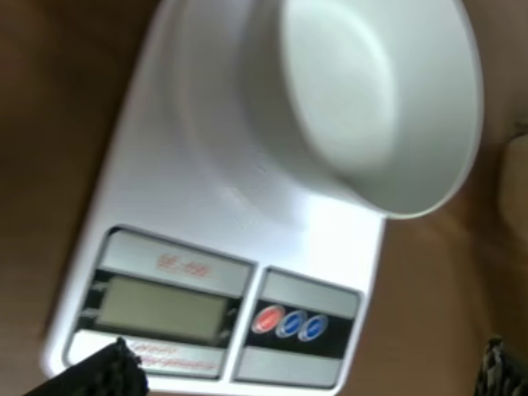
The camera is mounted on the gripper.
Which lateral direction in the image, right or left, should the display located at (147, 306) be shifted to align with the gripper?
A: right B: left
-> A
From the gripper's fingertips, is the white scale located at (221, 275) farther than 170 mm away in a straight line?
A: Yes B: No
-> B
